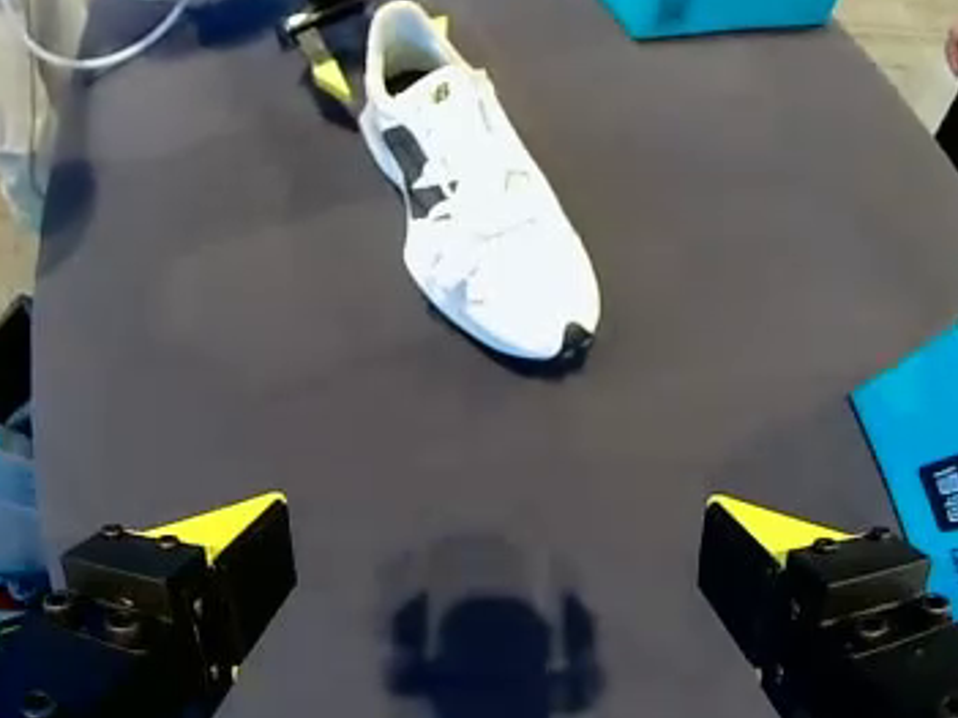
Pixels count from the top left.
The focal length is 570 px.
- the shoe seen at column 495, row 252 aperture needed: 96 mm
